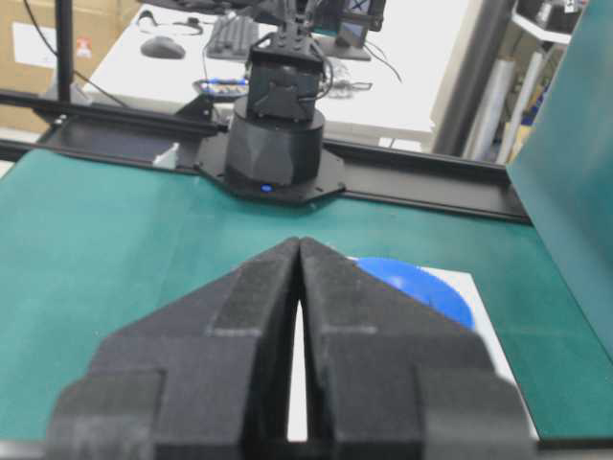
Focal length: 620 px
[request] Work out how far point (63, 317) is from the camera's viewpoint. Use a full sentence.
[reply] The range from the camera to point (63, 317) is 55.9 centimetres.
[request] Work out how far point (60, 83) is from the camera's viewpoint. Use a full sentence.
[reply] The range from the camera to point (60, 83) is 96.6 centimetres.
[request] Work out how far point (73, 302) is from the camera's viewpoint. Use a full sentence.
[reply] The range from the camera to point (73, 302) is 57.9 centimetres.
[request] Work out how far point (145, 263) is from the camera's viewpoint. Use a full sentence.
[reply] The range from the camera to point (145, 263) is 65.0 centimetres.
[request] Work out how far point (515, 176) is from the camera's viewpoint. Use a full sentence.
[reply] The range from the camera to point (515, 176) is 97.5 centimetres.
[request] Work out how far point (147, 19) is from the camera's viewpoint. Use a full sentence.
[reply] The range from the camera to point (147, 19) is 154.3 centimetres.
